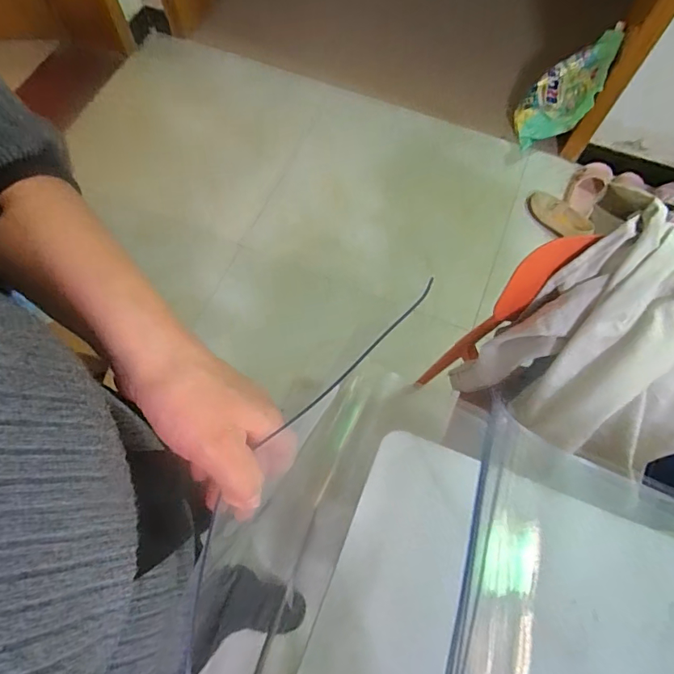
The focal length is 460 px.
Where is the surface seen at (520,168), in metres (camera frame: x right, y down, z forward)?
(0.664, -0.612, 1.670)

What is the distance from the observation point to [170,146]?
177.2 centimetres

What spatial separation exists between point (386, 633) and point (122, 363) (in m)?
0.438

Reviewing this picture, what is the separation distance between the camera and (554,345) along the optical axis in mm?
709

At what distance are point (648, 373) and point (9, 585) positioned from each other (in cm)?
71.6

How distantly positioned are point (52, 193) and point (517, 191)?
5.429 feet

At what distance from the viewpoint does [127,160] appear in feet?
5.630

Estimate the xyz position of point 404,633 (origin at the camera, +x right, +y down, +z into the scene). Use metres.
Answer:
(0.072, 0.317, 0.491)

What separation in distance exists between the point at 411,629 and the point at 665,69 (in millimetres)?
1694

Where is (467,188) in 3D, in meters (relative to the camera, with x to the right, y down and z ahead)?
(0.454, -0.516, 1.601)

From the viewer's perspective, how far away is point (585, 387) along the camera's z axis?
25.97 inches

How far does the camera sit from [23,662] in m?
0.149

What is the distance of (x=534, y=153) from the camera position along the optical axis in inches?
66.85

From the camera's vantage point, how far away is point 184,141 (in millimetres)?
1775

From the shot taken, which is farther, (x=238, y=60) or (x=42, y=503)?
(x=238, y=60)

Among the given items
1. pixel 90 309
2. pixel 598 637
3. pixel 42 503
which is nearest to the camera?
pixel 42 503

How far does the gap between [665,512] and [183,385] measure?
0.578 m

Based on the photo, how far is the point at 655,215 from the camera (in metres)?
0.619

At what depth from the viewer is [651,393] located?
670mm

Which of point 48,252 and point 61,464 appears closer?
point 61,464

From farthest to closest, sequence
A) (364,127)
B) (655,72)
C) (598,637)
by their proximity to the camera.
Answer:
1. (364,127)
2. (655,72)
3. (598,637)

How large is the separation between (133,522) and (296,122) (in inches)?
71.89
